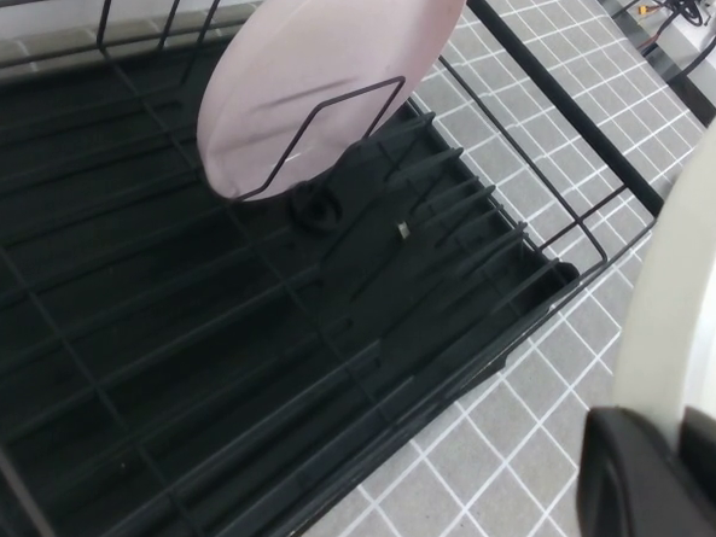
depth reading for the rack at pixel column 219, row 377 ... 391 mm.
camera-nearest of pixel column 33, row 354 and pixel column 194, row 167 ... Pixel column 33, row 354.
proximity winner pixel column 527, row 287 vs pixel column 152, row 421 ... Pixel column 152, row 421.
